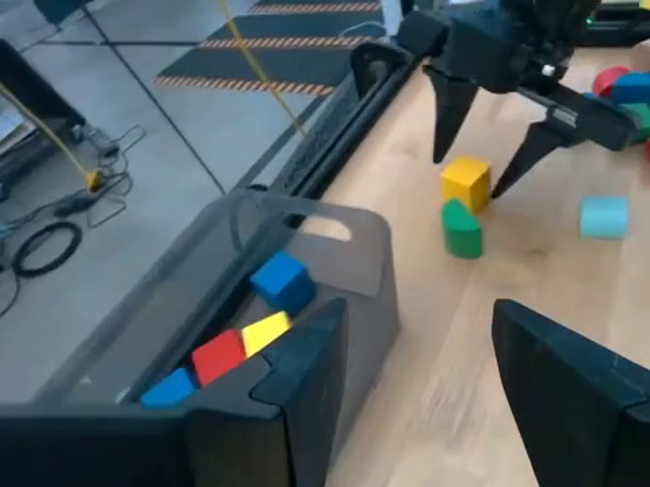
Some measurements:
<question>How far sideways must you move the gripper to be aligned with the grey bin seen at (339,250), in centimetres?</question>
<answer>left: 4.0 cm</answer>
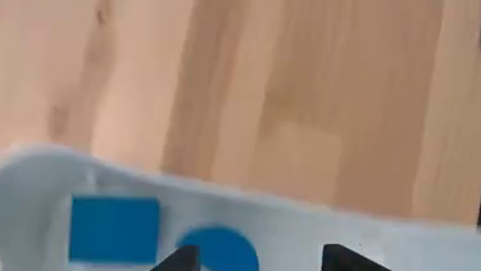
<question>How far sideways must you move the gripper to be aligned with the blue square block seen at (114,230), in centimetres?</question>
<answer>left: 5.8 cm</answer>
